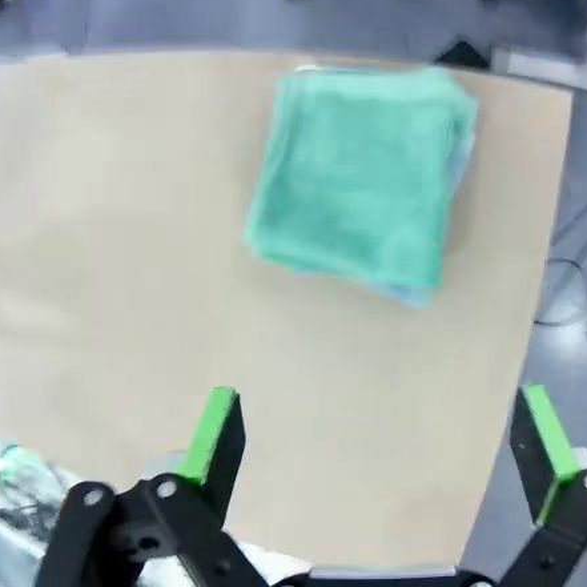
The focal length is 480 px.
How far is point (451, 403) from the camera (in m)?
0.477
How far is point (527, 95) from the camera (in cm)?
40.2
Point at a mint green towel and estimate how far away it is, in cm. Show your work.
Position in the image: (365, 181)
Opposite edges: (339, 276), (384, 71)
Size in the image = √((384 − 339)² + (276 − 71)²) = 210 px
True size ≈ 17.8 cm
Distance = focal length × true size ÷ size in the image = 480 × 17.8 ÷ 210 = 40.7 cm
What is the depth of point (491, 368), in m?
0.462
